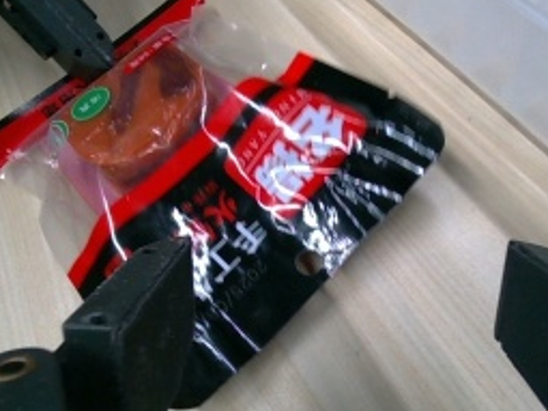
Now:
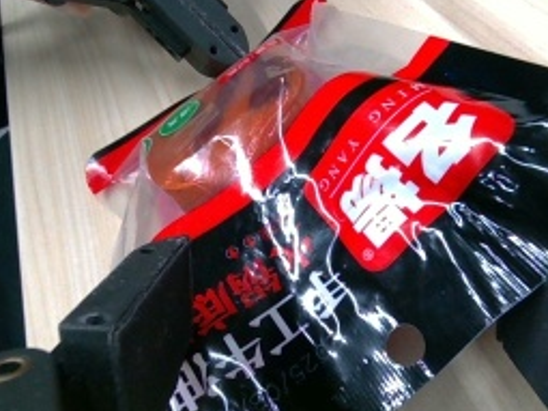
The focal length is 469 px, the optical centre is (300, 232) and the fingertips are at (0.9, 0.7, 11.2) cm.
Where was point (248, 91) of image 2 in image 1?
[155, 82]
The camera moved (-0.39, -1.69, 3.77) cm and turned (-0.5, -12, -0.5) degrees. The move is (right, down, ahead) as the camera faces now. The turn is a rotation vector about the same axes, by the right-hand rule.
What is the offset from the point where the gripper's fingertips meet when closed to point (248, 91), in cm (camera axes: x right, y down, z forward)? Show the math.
In image 1: (155, 82)
Lens distortion: too large to triangulate
Depth ≈ 12.3 cm
Right of the camera = (x − centre x) × depth / focal length = (248 − 300) × 12.3 / 469 = -1.4 cm
Down from the camera = (y − centre y) × depth / focal length = (91 − 232) × 12.3 / 469 = -3.7 cm
Offset = (right, down, depth) − fingertips = (-1.4, -3.7, 12.3) − (0.9, 0.7, 11.2) = (-2.3, -4.4, 1.1) cm
If I closed now, would that point be between the fingertips? no
